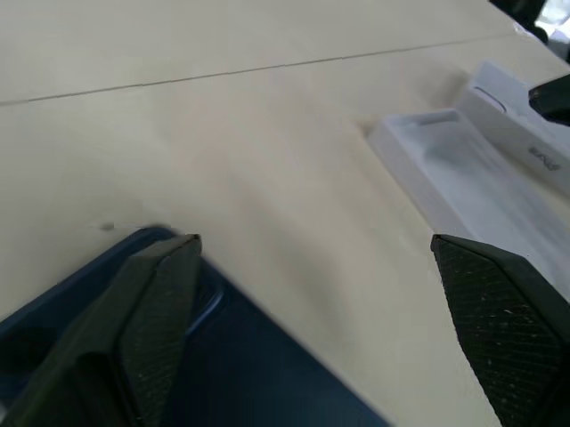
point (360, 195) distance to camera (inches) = 9
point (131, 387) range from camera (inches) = 2
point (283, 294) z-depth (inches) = 6
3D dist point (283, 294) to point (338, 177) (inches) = 4
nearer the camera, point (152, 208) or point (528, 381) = point (528, 381)
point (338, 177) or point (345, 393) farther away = point (338, 177)
